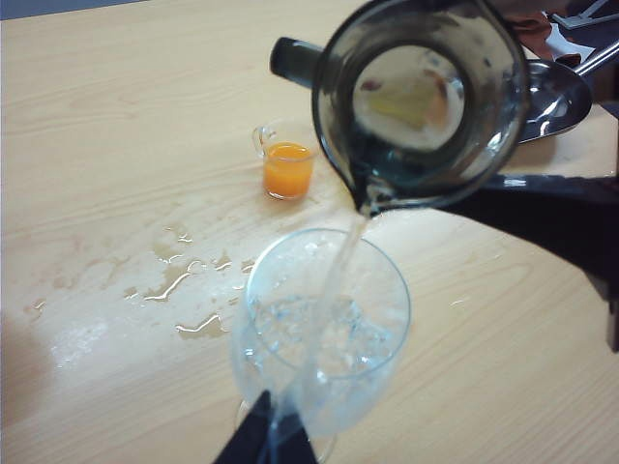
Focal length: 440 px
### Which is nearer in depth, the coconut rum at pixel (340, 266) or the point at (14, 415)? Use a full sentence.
Looking at the coconut rum at pixel (340, 266) and the point at (14, 415), what sits nearer the lens is the point at (14, 415).

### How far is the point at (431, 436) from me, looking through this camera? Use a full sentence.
The point at (431, 436) has a depth from the camera of 33.5 cm.

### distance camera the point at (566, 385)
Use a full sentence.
Seen from the camera, the point at (566, 385) lies at a depth of 37.5 cm.

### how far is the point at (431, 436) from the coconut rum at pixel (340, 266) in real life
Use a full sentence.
The segment joining the coconut rum at pixel (340, 266) and the point at (431, 436) has a length of 15.9 cm.

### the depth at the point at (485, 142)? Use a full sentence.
The point at (485, 142) sits 13.0 cm from the camera.

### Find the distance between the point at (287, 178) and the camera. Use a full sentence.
The estimated depth of the point at (287, 178) from the camera is 43.2 cm.

